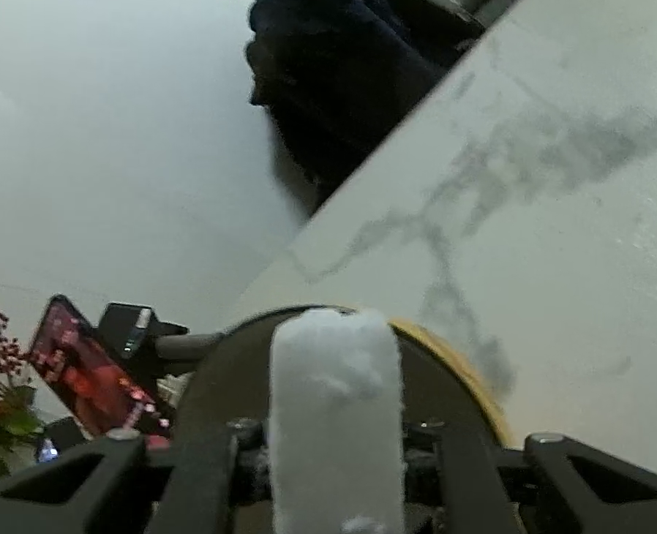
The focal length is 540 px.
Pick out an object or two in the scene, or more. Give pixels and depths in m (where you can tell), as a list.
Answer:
- white sponge (338, 427): 0.081 m
- phone (96, 370): 0.345 m
- bowl (439, 382)

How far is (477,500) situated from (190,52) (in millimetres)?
1381

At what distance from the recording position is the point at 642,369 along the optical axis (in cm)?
15.6

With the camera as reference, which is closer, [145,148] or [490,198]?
[490,198]

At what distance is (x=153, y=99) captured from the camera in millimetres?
1146

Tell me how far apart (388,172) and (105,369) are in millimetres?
311

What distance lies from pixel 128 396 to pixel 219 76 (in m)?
1.11

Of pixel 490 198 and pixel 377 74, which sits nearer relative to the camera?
pixel 490 198

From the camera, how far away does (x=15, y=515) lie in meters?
0.06

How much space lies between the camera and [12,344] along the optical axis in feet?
2.36

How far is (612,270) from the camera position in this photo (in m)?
0.19

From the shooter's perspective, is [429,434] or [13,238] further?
[13,238]

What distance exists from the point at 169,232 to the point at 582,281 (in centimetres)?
91.8

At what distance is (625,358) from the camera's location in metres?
0.17

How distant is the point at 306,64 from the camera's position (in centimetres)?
103.9

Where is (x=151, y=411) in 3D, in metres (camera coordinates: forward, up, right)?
(0.334, -0.094, -0.115)

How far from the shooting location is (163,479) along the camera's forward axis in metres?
0.09

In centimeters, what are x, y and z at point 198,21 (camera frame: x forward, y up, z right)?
(134.0, 66.0, -35.2)
